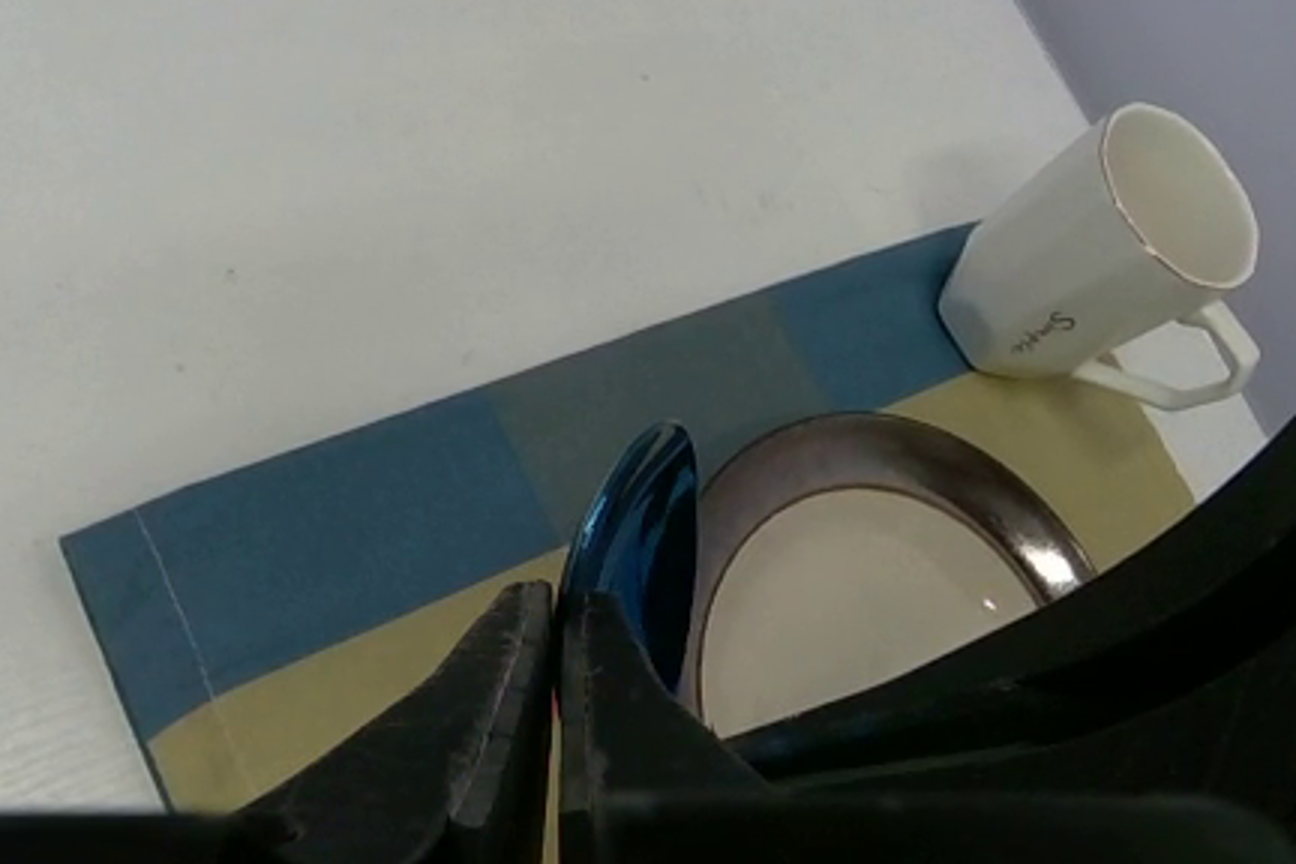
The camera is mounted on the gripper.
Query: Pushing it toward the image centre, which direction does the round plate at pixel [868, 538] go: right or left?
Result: left
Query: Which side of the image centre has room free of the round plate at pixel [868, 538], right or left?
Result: left
